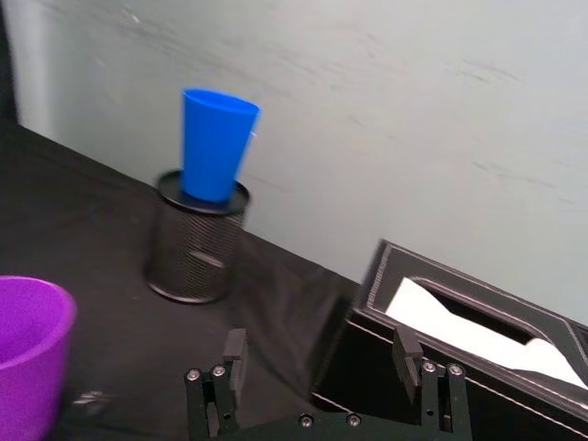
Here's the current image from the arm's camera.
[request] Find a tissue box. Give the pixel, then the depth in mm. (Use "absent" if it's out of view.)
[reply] [477, 367], 213 millimetres
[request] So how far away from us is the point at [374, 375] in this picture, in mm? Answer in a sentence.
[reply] The image puts the point at [374, 375] at a depth of 242 millimetres.
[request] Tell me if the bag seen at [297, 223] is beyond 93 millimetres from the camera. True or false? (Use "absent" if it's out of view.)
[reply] absent
